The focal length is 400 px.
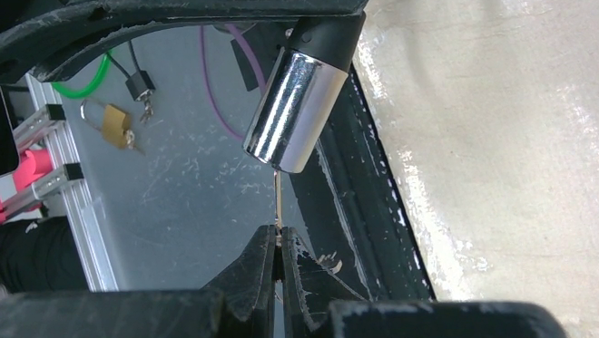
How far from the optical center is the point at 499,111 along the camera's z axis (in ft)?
1.14

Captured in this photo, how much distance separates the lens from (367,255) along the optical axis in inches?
16.68

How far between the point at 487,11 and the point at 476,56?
0.126ft

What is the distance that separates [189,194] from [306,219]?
0.601ft

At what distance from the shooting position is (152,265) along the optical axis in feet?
1.97

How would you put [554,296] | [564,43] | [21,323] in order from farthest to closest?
[554,296], [564,43], [21,323]

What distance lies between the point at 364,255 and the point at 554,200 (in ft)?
0.60

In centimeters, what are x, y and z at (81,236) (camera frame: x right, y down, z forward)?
(-39.0, 12.0, 68.6)

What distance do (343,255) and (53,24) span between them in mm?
376

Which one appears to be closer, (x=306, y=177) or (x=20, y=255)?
(x=306, y=177)

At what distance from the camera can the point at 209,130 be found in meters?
0.51

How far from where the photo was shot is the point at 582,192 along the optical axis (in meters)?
0.33

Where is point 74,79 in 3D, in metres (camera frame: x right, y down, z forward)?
(-0.368, -0.147, 0.627)

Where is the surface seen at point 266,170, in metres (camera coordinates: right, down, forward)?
(-0.040, 0.002, 0.471)

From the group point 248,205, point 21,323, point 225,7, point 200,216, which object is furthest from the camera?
point 200,216

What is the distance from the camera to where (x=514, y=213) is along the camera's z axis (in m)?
0.35

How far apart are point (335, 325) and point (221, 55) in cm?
48.3

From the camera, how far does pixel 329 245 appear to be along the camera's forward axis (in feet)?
1.45

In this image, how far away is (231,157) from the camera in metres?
0.49

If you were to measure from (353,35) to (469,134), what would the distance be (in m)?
0.27

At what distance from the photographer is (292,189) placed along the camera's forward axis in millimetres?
456

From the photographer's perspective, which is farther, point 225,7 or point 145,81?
point 145,81

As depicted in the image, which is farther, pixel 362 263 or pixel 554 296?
pixel 362 263
